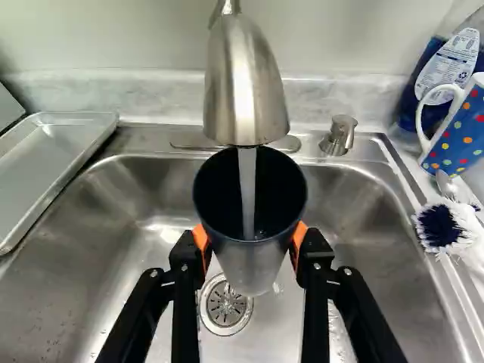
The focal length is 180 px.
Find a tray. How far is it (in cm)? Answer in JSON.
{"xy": [45, 159], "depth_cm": 32.6}
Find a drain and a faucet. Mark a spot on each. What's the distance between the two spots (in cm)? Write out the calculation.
Drain: pixel (228, 304), depth ≈ 36.6 cm
Faucet: pixel (246, 83), depth ≈ 9.2 cm
Offset in the image plane ≈ 29.4 cm
Depth offset = 36.6 − 9.2 = 27.4 cm
Distance = √(offset in the image plane² + depth offset²) = √(29.4² + 27.4²) = 40.2 cm
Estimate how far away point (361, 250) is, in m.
0.329
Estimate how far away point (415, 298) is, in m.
0.208
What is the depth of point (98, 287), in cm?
34.0
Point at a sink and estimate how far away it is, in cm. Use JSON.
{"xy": [114, 249], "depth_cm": 37.2}
